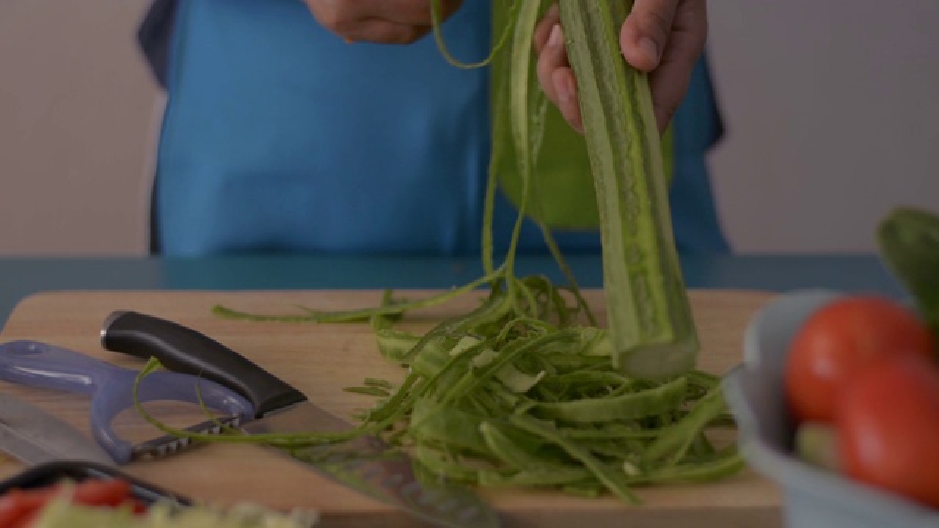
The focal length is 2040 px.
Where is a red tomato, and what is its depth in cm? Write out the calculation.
Position in the image: (847, 349)
Edge pixels: (785, 390), (908, 310)
Size in pixels = √((908 − 785)² + (390 − 310)²) = 147 px
Physical size ≈ 7.0 cm
Distance = focal length × physical size / size in pixels = 2040 × 7.0 / 147 = 97.1 cm
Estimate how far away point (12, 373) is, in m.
1.382
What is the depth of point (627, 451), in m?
1.251
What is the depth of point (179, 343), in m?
1.378
